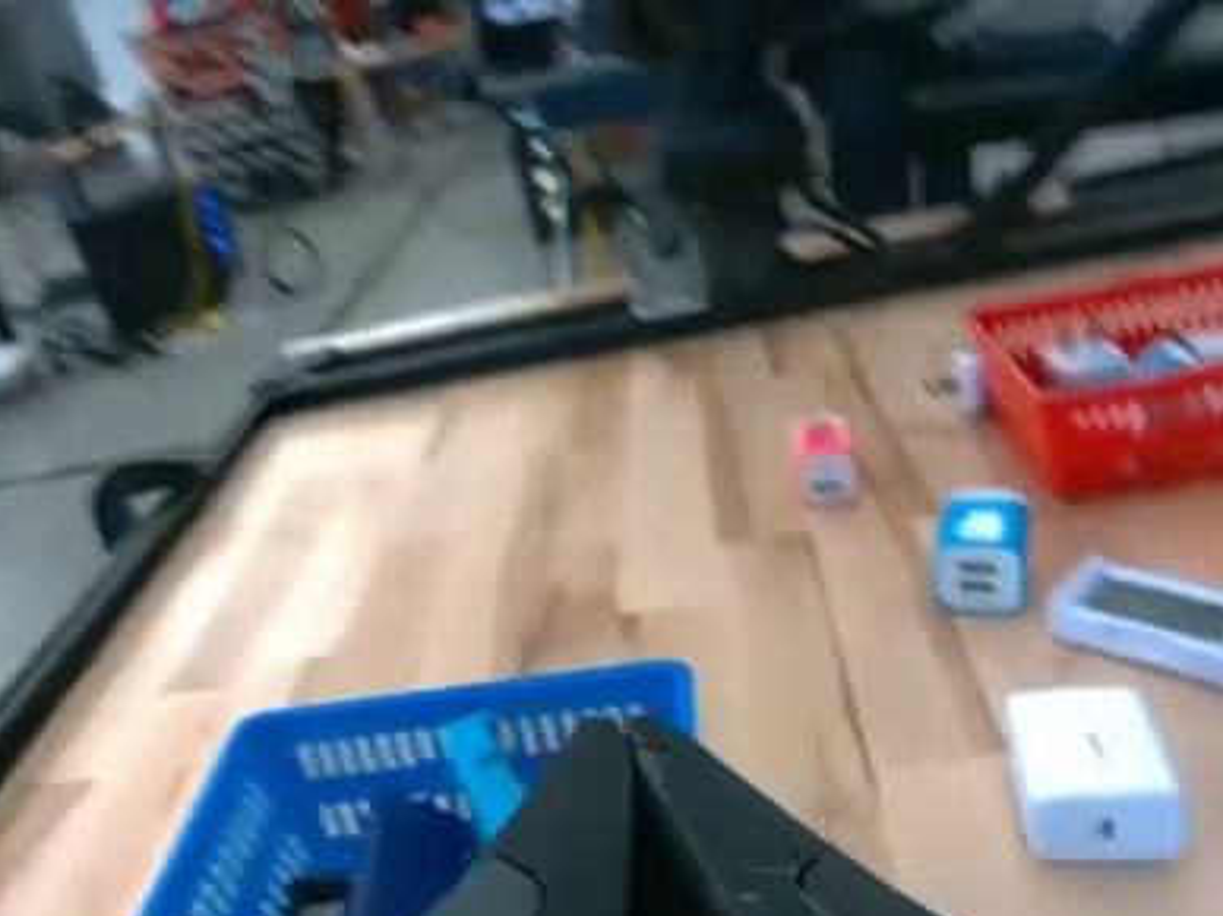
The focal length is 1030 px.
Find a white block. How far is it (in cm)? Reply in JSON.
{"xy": [1095, 772], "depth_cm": 28.0}
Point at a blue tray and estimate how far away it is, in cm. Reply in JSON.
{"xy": [314, 759], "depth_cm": 34.4}
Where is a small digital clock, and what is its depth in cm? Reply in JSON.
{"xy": [1192, 630], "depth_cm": 33.6}
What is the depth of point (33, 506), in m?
3.033
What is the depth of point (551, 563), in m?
0.496
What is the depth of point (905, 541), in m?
0.440
